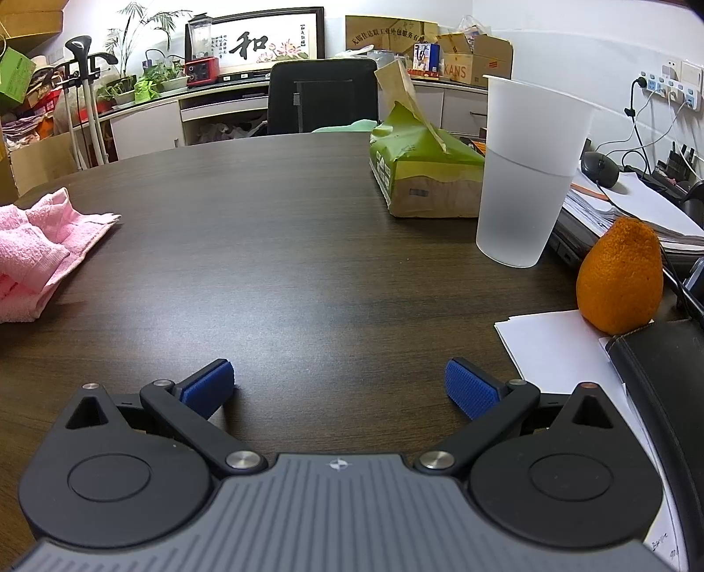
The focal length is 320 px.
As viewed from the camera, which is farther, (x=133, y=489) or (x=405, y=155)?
(x=405, y=155)

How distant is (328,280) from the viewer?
0.22m

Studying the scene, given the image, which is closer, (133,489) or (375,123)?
(133,489)

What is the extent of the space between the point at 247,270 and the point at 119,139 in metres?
1.69

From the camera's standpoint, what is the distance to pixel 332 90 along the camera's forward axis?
1150 mm

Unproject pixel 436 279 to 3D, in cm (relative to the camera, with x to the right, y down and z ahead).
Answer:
(6.4, -0.7, 21.7)

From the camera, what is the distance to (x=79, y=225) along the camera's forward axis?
0.916 ft

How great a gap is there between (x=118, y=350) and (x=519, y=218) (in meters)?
0.28

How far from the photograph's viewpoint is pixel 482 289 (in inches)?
8.24

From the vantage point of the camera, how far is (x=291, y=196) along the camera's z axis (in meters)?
0.32

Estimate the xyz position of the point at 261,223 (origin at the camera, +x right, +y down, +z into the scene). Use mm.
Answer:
(-71, -58, 278)

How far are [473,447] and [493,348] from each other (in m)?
0.12

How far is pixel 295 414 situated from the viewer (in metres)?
0.14

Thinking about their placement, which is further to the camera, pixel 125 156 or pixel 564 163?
pixel 125 156

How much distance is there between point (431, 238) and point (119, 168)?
564 mm

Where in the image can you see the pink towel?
(40, 251)

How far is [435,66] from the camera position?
138.0 centimetres

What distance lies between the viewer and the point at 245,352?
6.67 inches
